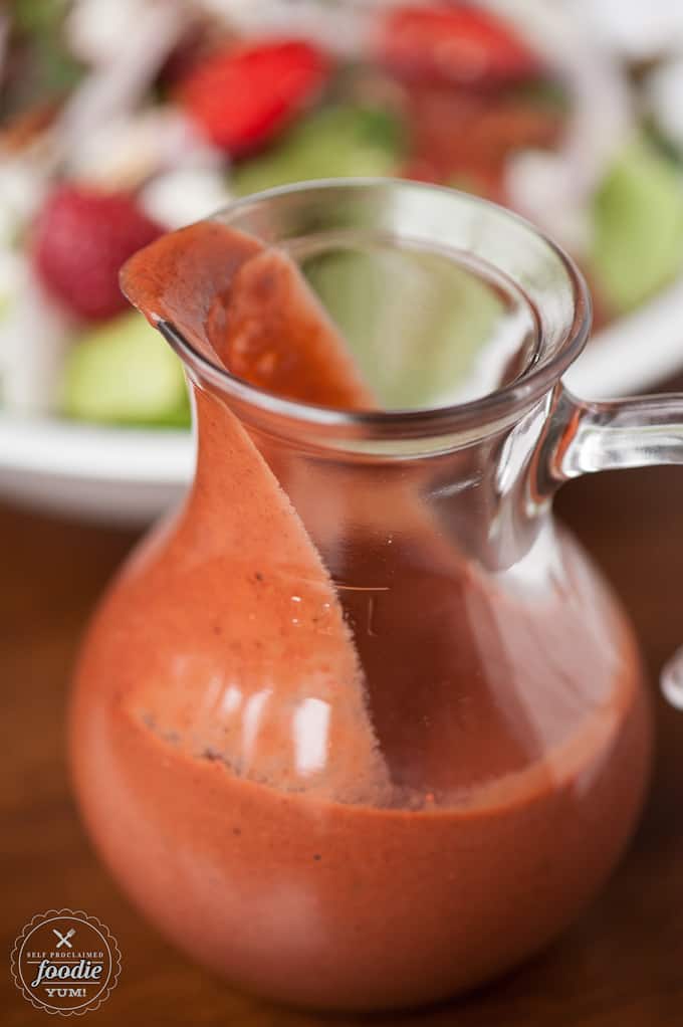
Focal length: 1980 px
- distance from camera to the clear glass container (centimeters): 22.1
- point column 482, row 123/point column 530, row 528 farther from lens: point column 482, row 123
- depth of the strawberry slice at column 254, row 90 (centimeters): 39.9
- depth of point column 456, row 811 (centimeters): 22.4
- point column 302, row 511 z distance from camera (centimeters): 21.7
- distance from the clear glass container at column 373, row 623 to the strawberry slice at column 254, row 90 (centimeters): 20.4
